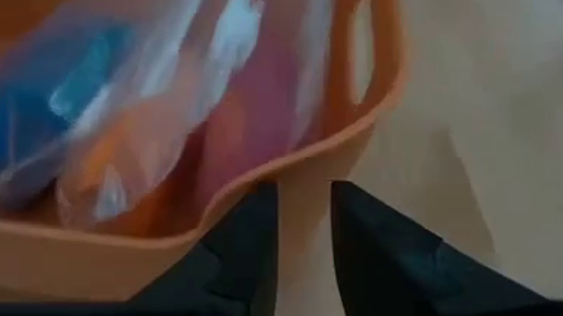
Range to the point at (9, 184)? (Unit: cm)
The point at (9, 184) sits about 19.2 centimetres away.

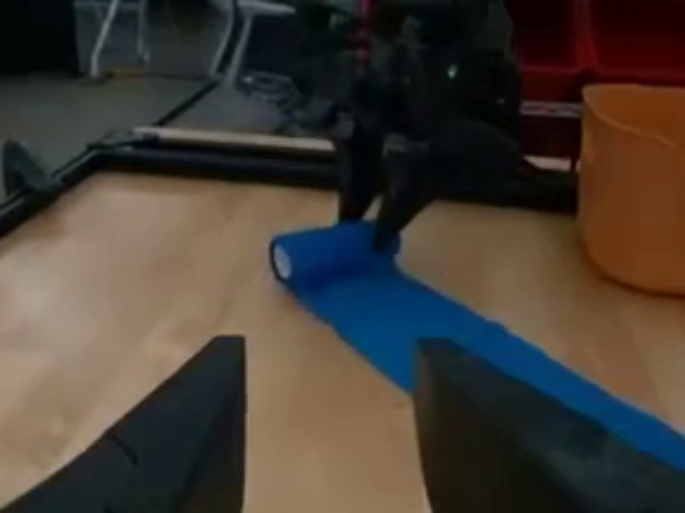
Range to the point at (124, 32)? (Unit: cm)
The point at (124, 32) sits about 490.5 centimetres away.

